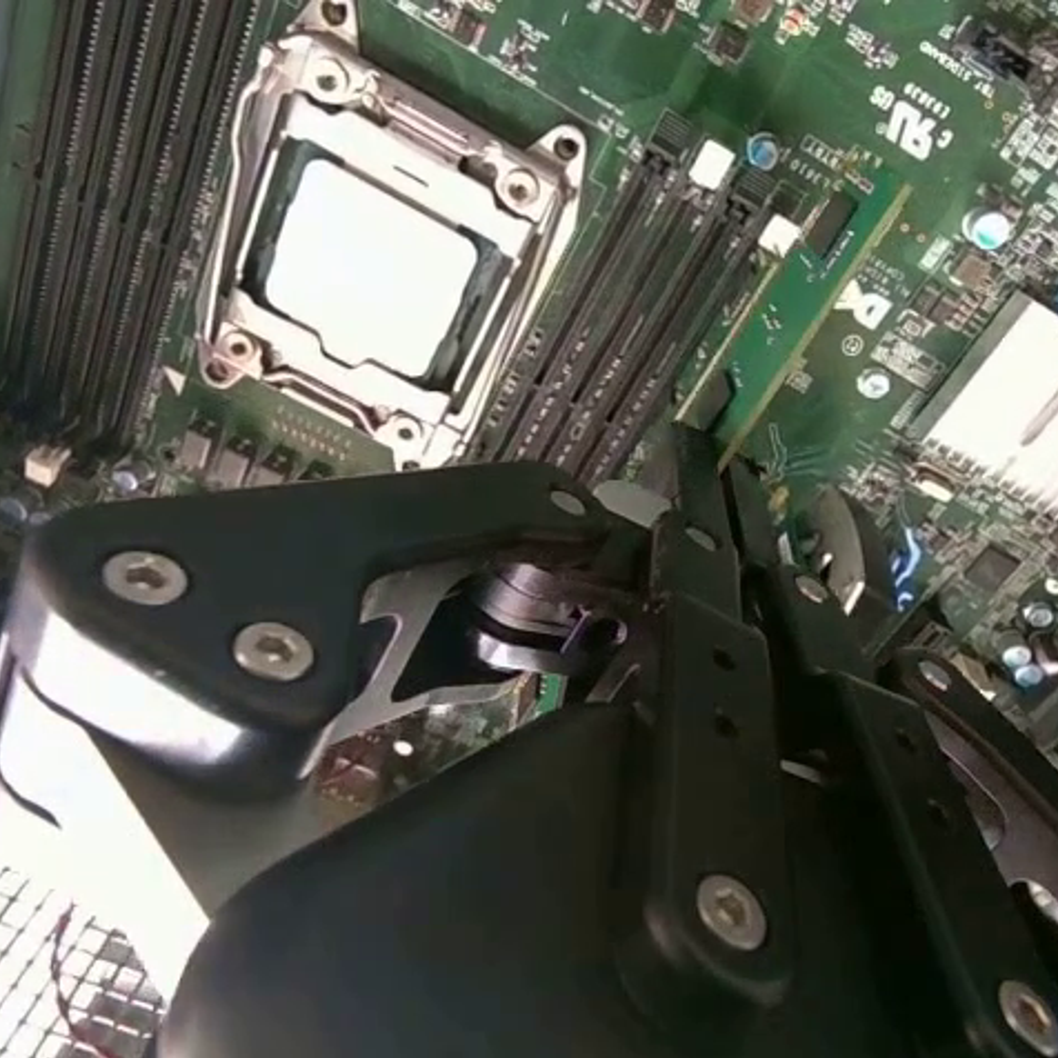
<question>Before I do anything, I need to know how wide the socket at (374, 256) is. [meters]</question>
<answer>The socket at (374, 256) is approximately 0.076 meters in width.</answer>
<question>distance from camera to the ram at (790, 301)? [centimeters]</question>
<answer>Looking through the camera, the ram at (790, 301) is about 16.7 centimeters away.</answer>
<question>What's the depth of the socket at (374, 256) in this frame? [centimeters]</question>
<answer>The depth of the socket at (374, 256) is 20.7 centimeters.</answer>
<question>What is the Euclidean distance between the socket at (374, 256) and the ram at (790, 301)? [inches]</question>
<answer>The actual distance between the socket at (374, 256) and the ram at (790, 301) is close to 4.0 inches.</answer>
